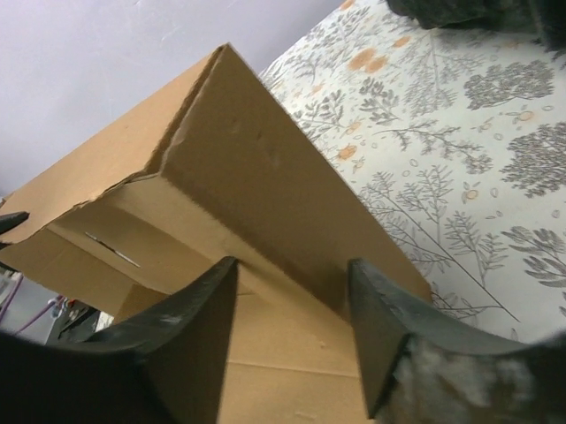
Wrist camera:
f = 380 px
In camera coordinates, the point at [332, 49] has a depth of 0.560 m.
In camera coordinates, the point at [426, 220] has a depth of 0.264 m.
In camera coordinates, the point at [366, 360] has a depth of 0.110 m.
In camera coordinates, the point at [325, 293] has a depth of 0.146 m.
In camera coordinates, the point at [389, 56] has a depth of 0.439 m.
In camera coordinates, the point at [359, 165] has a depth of 0.350 m.
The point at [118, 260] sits 0.339 m from the camera.
